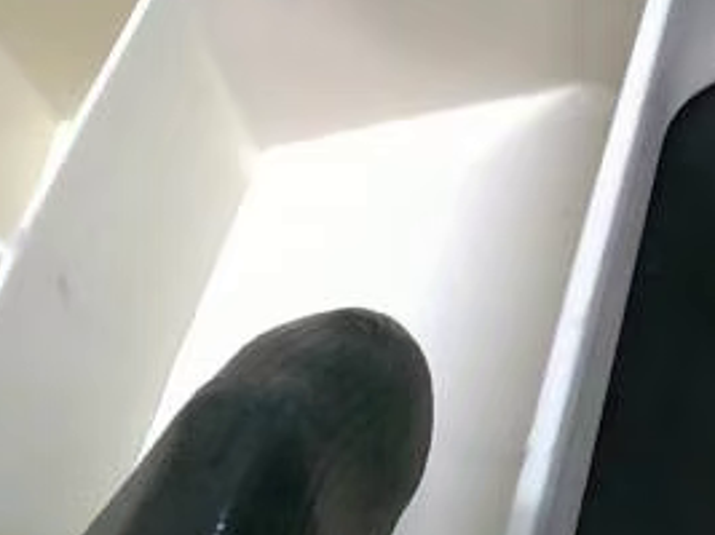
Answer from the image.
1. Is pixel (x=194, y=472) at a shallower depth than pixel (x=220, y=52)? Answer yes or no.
Yes.
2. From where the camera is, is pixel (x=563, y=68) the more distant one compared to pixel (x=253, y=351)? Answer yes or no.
Yes.
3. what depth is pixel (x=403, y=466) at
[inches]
3.6
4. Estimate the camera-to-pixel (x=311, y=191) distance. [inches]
7.2
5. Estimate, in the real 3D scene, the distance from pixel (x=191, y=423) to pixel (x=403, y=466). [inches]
0.8
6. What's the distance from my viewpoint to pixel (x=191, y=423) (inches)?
3.0
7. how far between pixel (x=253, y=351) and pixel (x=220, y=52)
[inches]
3.6
